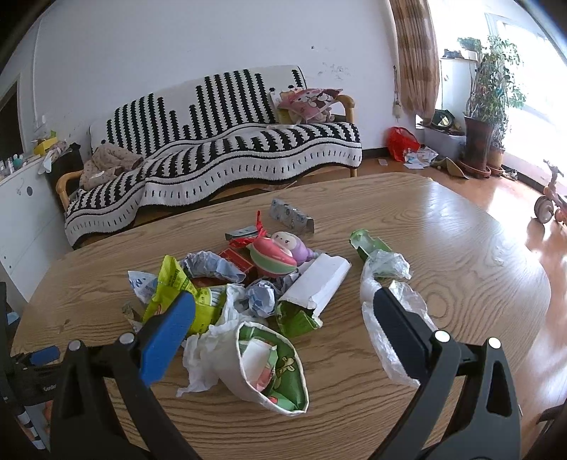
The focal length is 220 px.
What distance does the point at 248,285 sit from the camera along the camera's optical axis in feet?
0.79

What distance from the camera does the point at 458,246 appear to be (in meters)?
0.27

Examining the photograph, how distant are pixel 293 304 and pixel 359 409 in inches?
4.82

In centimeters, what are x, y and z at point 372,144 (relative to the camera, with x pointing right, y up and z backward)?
(88.6, 87.7, -193.7)

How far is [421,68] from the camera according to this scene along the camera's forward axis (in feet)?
4.38

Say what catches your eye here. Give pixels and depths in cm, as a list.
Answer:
- paper cup [269,371]: 15.0 cm

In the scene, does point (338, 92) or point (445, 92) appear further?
point (445, 92)

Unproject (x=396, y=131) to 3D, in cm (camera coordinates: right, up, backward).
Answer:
(113.2, 102.3, -183.0)

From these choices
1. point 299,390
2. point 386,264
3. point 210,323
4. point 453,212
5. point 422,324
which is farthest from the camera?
point 453,212

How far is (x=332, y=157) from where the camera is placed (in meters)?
1.01

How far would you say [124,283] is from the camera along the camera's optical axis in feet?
0.97

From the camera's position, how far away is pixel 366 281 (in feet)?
0.73

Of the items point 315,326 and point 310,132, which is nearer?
point 315,326

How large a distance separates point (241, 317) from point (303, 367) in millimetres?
78

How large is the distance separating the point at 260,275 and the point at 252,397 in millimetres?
138

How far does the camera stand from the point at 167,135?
44.77 inches

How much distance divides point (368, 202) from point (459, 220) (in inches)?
7.84

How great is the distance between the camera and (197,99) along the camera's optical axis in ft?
3.76
